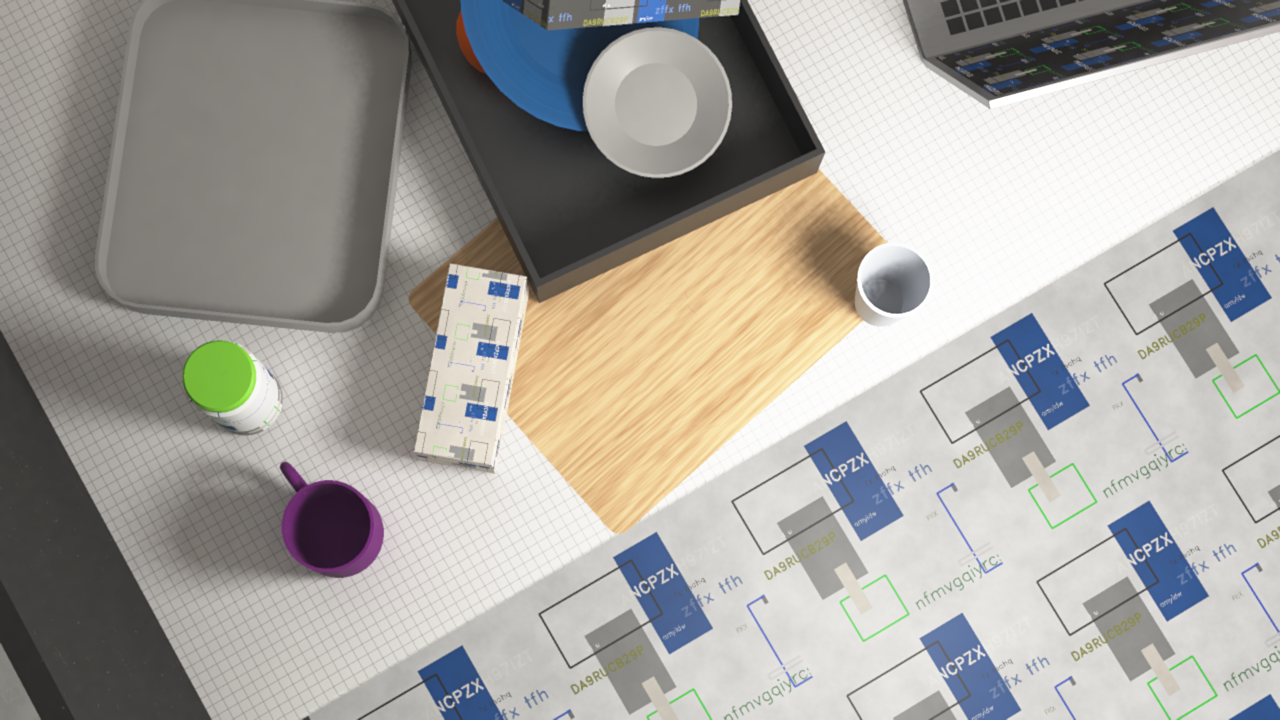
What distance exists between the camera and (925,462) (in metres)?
2.517

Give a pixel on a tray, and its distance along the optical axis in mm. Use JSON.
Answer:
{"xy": [255, 162], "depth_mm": 1923}

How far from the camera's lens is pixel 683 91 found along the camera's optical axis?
6.176ft

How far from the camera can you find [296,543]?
1839 millimetres

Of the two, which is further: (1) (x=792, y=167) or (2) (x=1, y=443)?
(1) (x=792, y=167)

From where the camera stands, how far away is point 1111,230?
1933 millimetres

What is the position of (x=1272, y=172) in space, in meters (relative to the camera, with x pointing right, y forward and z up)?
(0.827, 2.592, 0.245)

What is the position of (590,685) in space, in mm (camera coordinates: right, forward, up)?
(-61, 2461, -404)

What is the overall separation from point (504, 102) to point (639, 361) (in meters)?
0.288

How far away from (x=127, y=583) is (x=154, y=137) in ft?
1.430

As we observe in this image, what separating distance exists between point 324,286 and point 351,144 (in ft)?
0.468

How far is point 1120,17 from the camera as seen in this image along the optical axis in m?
1.919

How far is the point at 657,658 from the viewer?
2.468 m

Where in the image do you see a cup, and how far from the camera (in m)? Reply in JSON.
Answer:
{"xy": [892, 284], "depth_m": 1.914}

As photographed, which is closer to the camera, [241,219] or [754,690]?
[241,219]

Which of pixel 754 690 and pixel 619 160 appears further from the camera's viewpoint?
pixel 754 690

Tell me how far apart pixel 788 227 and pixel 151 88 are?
0.635 meters

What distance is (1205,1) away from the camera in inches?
74.88

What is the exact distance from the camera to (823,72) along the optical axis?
1.954m
